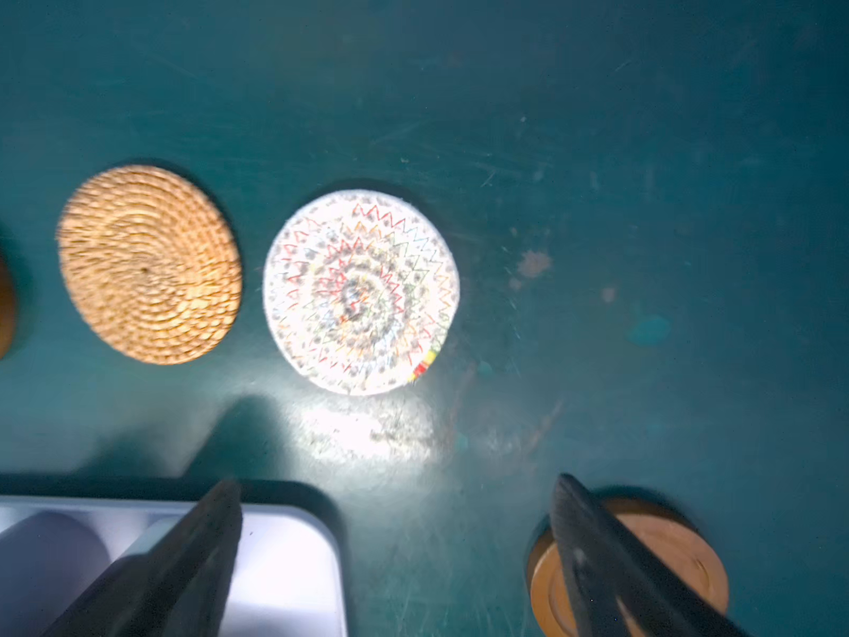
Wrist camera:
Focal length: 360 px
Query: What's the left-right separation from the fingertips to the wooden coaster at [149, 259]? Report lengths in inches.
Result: Left: 5.3 inches
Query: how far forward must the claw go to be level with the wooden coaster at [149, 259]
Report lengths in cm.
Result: 13.1 centimeters
